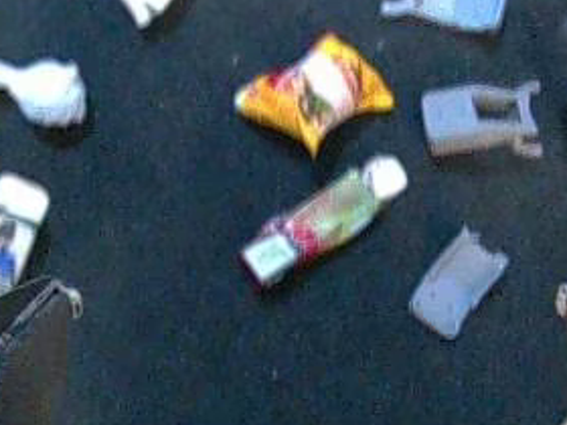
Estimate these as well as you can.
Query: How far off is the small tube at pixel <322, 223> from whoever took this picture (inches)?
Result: Around 26.9 in.
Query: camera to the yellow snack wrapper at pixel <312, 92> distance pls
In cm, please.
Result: The yellow snack wrapper at pixel <312, 92> sits about 67.1 cm away.
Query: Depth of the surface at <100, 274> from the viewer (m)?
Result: The surface at <100, 274> sits about 0.675 m away.
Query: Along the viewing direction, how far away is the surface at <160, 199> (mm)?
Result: Roughly 687 mm from the viewpoint.
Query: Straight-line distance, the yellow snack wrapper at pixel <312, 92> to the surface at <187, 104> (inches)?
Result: They're about 4.3 in apart.
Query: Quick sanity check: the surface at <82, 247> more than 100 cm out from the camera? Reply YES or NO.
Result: NO
